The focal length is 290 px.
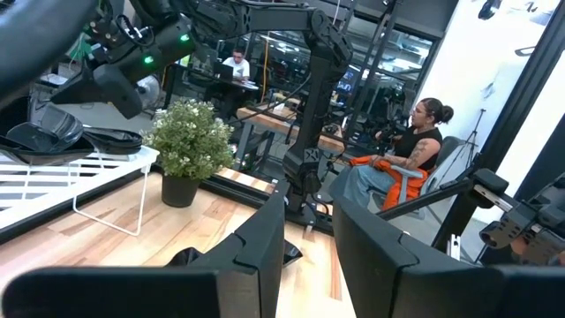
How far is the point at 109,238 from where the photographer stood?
449 mm

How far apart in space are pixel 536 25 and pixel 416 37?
1.29m

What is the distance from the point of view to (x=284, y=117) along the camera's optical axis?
195.4 centimetres

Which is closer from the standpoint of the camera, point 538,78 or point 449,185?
point 538,78

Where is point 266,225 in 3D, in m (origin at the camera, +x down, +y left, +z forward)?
(0.018, 0.005, 0.079)

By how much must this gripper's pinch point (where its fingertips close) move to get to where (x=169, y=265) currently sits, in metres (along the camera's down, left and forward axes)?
(0.127, 0.172, 0.292)

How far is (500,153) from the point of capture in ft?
1.84

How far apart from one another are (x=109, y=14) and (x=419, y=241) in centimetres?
44.0

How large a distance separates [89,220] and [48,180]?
204 mm

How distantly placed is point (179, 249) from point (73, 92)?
27.7 cm

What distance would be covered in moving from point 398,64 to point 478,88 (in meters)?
1.04

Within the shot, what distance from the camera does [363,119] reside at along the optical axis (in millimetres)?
2540

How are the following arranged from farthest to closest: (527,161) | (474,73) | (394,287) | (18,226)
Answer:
(474,73)
(527,161)
(18,226)
(394,287)

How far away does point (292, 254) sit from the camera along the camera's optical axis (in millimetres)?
507

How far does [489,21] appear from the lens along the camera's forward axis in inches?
137.59

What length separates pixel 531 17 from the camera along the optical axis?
3331mm

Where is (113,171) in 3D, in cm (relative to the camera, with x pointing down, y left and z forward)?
(1.2, 21.1, 35.1)

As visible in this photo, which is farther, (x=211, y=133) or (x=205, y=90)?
(x=205, y=90)

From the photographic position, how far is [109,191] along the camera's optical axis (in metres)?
0.57

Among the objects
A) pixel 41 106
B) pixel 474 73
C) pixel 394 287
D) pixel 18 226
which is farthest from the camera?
pixel 474 73

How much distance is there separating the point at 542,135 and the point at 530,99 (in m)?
3.09

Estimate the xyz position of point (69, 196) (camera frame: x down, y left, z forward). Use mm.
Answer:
(36, 221, 291)

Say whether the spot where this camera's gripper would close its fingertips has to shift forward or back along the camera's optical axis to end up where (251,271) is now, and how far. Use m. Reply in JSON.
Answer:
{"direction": "back", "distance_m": 0.054}

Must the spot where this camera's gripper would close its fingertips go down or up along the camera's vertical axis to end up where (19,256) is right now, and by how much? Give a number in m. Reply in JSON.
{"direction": "down", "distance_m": 0.104}

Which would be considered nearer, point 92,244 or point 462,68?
point 92,244

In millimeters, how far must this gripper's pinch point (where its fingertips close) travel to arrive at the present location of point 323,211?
637

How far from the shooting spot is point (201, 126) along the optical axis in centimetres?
52.9
